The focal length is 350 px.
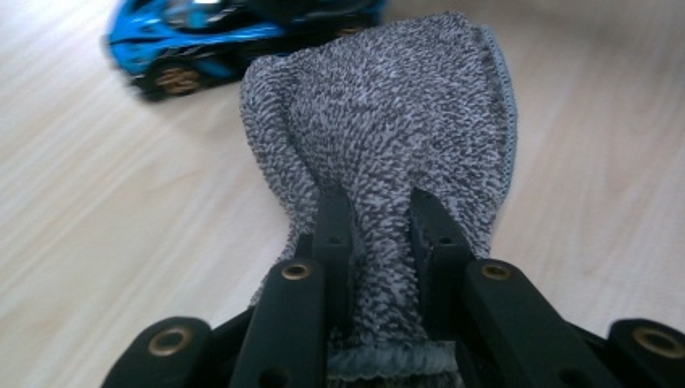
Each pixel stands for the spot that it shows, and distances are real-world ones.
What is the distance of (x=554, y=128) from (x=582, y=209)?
4.3 cm

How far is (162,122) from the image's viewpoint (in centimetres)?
17.6

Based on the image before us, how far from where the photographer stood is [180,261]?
149 mm

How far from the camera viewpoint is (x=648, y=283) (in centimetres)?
14.6

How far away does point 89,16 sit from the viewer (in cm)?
20.2

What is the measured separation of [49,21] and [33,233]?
130 millimetres

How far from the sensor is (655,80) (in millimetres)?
188

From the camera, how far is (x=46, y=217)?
6.15 inches

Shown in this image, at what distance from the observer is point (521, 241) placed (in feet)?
0.504

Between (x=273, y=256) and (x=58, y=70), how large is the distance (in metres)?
0.159

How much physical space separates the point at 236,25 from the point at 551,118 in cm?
16.3

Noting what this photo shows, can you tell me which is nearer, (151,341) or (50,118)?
(151,341)

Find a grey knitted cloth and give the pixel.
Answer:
[388, 136]

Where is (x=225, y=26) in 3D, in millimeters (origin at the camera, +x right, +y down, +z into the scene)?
(-56, -80, 167)

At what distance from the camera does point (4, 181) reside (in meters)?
0.163

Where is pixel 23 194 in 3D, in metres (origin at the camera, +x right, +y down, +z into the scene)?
(-0.147, 0.000, 0.160)

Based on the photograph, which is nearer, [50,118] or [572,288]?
[572,288]

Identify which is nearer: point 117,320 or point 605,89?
point 117,320
